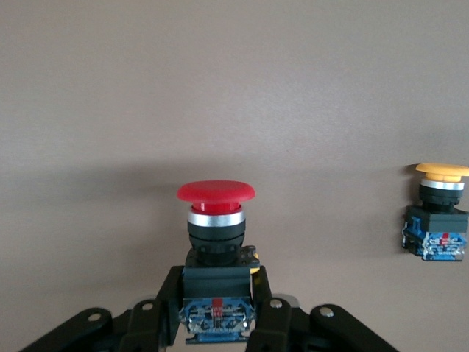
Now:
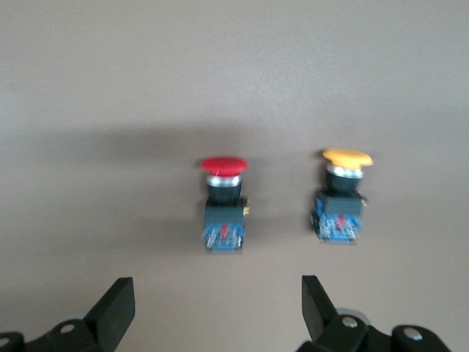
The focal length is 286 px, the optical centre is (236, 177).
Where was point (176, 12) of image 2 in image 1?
[262, 36]
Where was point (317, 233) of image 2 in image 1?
[416, 250]
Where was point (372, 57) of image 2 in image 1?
[456, 69]
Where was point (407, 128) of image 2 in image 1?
out of view
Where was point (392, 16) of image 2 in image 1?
out of view
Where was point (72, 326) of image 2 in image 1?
on the gripper
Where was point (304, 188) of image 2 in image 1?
[394, 205]
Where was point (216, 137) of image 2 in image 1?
[303, 157]
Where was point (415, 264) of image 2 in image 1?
out of view
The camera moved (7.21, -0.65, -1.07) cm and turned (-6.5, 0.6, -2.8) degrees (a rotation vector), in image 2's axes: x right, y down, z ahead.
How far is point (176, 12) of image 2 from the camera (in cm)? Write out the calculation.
Same point in image 1: (262, 36)
Lens distortion: small
With the camera's turn undone = (262, 36) rotated by (6.5, -0.6, 2.8) degrees = (269, -5)
Parallax in x = 269 - 176 = 93 px
Pixels from centre = 269 - 236 = 33 px
Depth = (focal length * move right - pixels from centre * move ahead) / parallax = (286 * 7.21 - 33 * (-1.07)) / 93 = (2062.06 - (-35.31)) / 93 = 2097.37 / 93 = 22.6 cm
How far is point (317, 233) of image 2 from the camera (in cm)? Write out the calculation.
Same point in image 1: (416, 250)
Lens distortion: small
With the camera's turn undone = (416, 250) rotated by (6.5, -0.6, 2.8) degrees = (405, 224)
Parallax in x = 405 - 317 = 88 px
Pixels from centre = 405 - 236 = 169 px
Depth = (focal length * move right - pixels from centre * move ahead) / parallax = (286 * 7.21 - 169 * (-1.07)) / 88 = (2062.06 - (-180.83)) / 88 = 2242.89 / 88 = 25.5 cm
